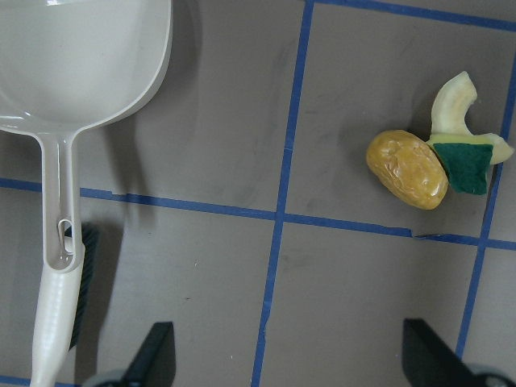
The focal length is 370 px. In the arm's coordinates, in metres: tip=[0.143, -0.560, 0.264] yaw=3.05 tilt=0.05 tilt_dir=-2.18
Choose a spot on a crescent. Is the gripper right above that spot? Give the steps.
Crescent: at (451, 101)
Spot straight below the gripper: (266, 231)
Error right in the picture ~ 0.189 m
Error up in the picture ~ 0.136 m
Picture right, in the arm's axes = (cos(yaw), sin(yaw)) = (cos(3.05), sin(3.05)) = (-0.996, 0.091)
Picture up, in the arm's axes = (-sin(yaw), cos(yaw)) = (-0.091, -0.996)
Move = error right * picture right + error up * picture up = 0.189 * (-0.996, 0.091) + 0.136 * (-0.091, -0.996) = (-0.201, -0.118) m
Target = tip + move = (0.143, -0.560) + (-0.201, -0.118) = (-0.058, -0.678) m
Length of the move = sqrt((-0.201)**2 + (-0.118)**2) = 0.233 m
Lined up (within 0.02 m)? 0.233 >= 0.02, so no
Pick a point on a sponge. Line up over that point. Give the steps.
Sponge: at (466, 163)
Spot straight below the gripper: (266, 231)
Error right in the picture ~ 0.194 m
Error up in the picture ~ 0.072 m
Picture right, in the arm's axes = (cos(yaw), sin(yaw)) = (cos(3.05), sin(3.05)) = (-0.996, 0.091)
Picture up, in the arm's axes = (-sin(yaw), cos(yaw)) = (-0.091, -0.996)
Move = error right * picture right + error up * picture up = 0.194 * (-0.996, 0.091) + 0.072 * (-0.091, -0.996) = (-0.200, -0.054) m
Target = tip + move = (0.143, -0.560) + (-0.200, -0.054) = (-0.057, -0.614) m
Length of the move = sqrt((-0.200)**2 + (-0.054)**2) = 0.207 m
Lined up before the move (within 0.02 m)? 0.207 >= 0.02, so no
